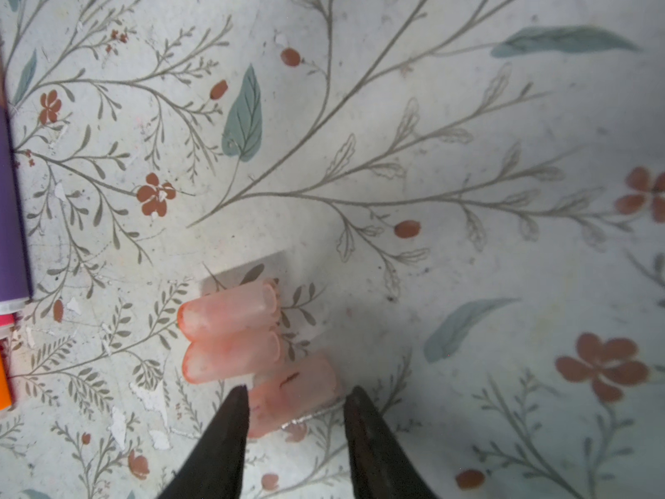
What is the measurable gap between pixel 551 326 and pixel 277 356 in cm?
8.6

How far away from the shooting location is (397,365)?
0.099 meters

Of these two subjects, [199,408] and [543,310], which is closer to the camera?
[543,310]

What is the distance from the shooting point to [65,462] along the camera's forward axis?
0.419 feet

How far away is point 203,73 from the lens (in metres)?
0.105

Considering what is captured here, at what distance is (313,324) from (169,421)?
0.079m

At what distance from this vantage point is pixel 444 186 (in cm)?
9.4

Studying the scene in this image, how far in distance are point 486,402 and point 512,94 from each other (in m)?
0.088

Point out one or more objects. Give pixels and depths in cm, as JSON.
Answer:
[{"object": "pink pen cap", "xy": [289, 404], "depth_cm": 9.7}]

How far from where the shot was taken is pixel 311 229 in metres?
0.101

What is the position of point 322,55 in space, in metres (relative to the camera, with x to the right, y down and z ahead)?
(-0.004, -0.064, 0.097)

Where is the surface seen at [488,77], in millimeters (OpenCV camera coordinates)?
(46, -49, 90)

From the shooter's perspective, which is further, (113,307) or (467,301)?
(113,307)

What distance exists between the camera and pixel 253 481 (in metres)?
0.110

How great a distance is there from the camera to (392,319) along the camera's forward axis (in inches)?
3.87

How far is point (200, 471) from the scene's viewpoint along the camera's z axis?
5.8cm

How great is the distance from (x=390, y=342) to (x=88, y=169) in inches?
5.86
